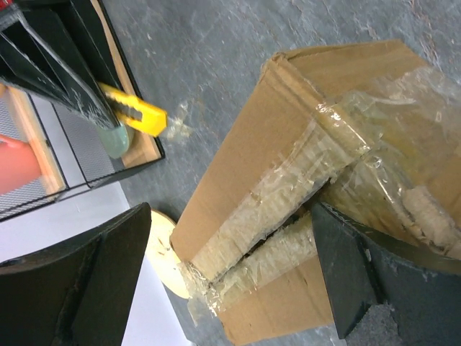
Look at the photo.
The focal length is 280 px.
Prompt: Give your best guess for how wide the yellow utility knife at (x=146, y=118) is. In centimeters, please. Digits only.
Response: 2.2

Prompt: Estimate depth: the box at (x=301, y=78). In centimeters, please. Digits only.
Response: 11.8

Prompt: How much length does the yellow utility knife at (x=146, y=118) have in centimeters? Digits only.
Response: 4.4

